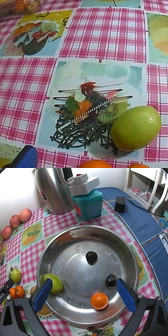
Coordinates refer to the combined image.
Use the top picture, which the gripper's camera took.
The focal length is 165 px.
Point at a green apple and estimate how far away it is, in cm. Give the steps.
Location: (135, 128)
Edge pixels: (113, 142), (159, 113)
Apparent span = √((159 − 113)² + (142 − 113)²) = 54 px
Actual span ≈ 5.1 cm
Depth = focal length × actual span ÷ apparent span = 165 × 5.1 ÷ 54 = 15.6 cm
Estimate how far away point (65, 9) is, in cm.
27.9
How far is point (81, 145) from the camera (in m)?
0.17
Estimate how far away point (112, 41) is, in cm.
23.1
